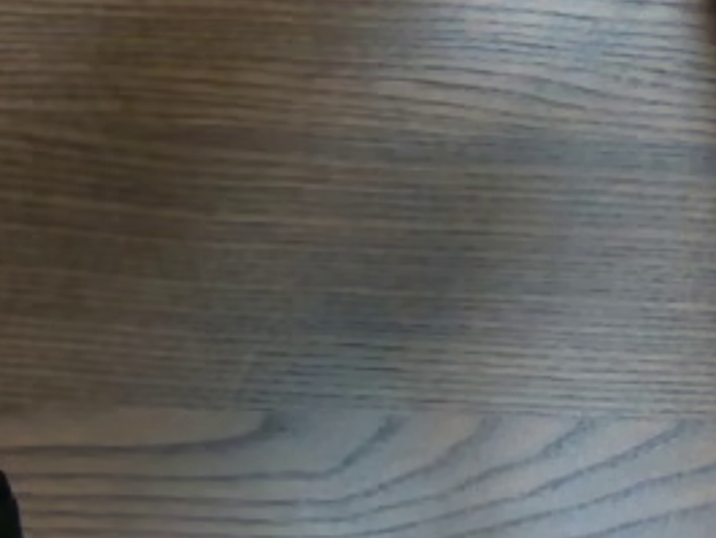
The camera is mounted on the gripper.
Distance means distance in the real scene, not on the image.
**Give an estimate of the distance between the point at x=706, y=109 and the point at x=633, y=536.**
0.145 m

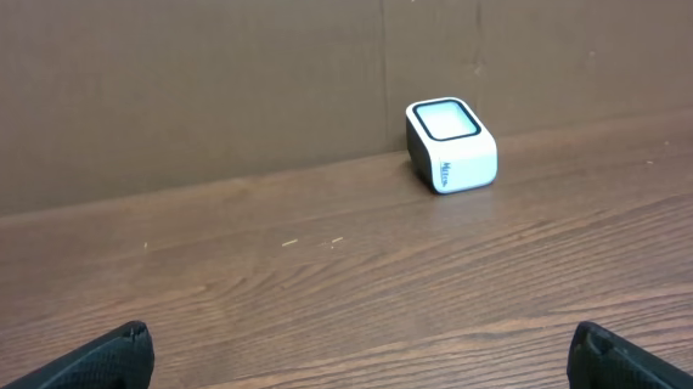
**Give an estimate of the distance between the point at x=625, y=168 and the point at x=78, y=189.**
0.776 m

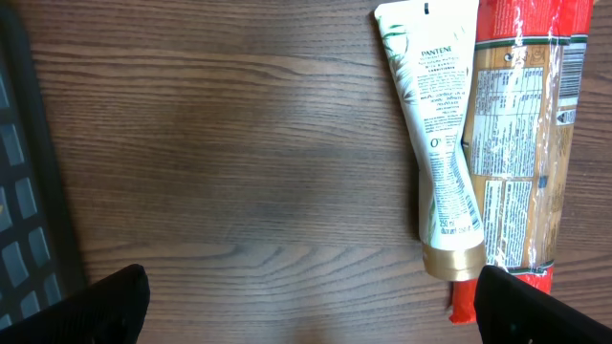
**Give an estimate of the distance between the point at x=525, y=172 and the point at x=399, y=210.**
0.102 m

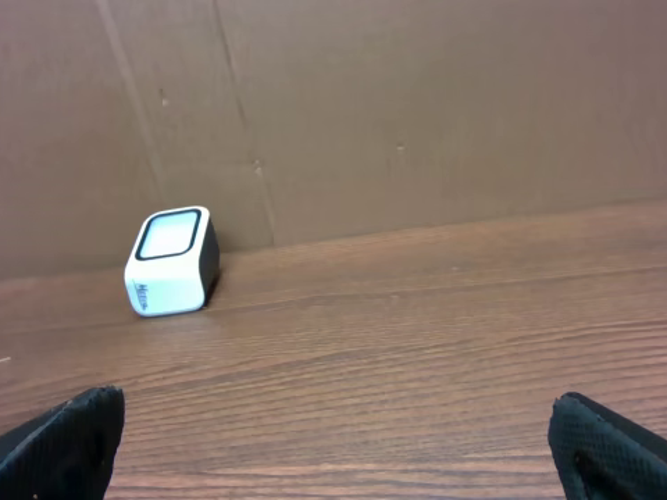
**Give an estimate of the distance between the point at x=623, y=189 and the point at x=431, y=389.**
0.433 m

